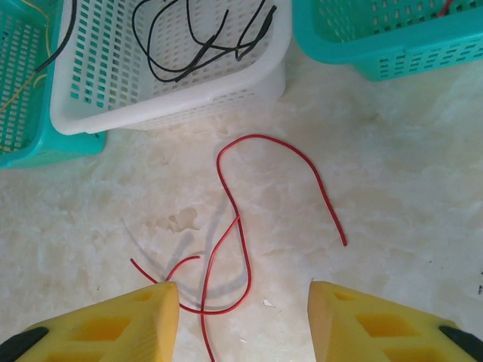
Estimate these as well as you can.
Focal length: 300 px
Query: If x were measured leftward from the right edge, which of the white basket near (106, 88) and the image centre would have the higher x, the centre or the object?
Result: the object
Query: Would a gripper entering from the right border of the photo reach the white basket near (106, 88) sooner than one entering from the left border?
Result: no
